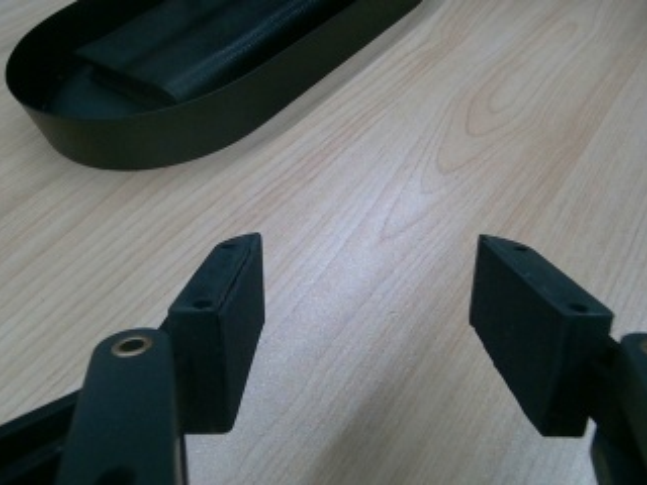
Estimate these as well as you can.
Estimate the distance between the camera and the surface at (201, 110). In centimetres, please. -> 20.1 cm
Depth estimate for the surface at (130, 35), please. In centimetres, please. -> 26.0 cm
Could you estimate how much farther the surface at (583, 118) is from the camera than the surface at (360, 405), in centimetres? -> 7.1 cm
